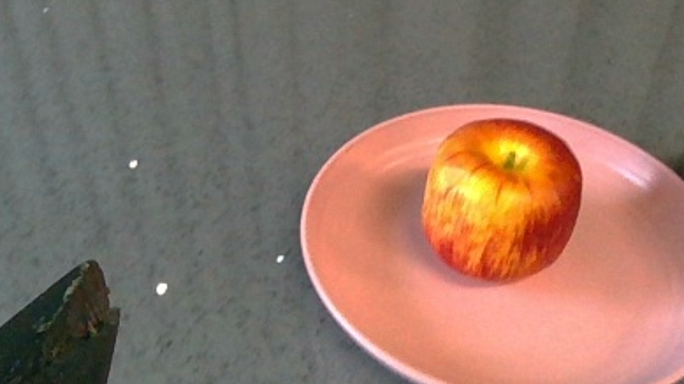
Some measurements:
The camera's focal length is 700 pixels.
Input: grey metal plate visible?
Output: no
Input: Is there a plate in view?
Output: yes
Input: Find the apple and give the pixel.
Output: (502, 196)
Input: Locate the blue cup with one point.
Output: I don't see the blue cup anywhere in the frame.
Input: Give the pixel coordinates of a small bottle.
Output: This image doesn't seem to have a small bottle in it.
